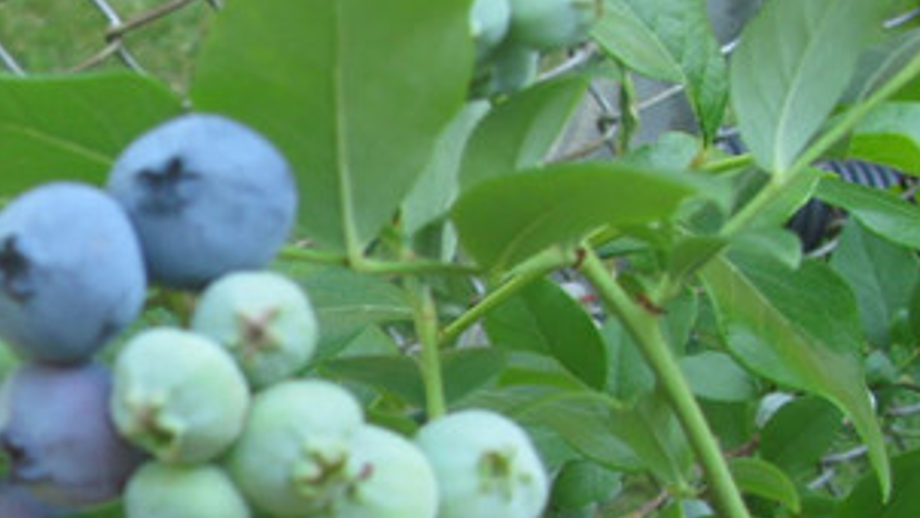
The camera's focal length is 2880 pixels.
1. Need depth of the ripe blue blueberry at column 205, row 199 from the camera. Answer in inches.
Approximately 11.2 in
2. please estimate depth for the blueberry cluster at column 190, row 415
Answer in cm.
Approximately 27.6 cm
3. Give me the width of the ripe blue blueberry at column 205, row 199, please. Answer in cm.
Approximately 1.8 cm
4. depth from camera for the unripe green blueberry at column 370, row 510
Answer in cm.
Approximately 28.2 cm
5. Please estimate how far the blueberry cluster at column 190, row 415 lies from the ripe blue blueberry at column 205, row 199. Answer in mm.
Approximately 23 mm
